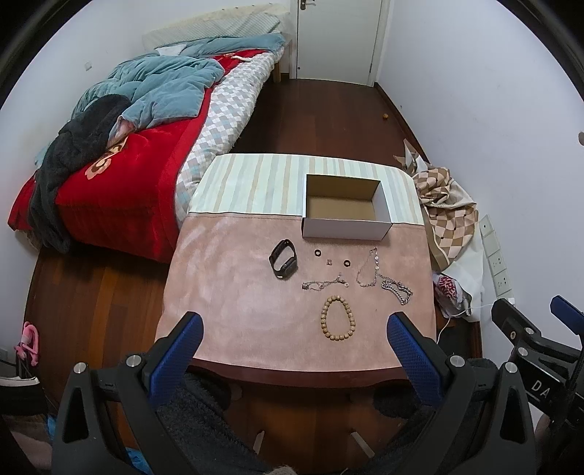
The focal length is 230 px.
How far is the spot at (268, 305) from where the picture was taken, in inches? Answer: 15.8
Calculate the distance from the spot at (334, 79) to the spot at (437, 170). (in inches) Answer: 73.0
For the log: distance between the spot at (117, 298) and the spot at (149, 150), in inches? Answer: 28.6
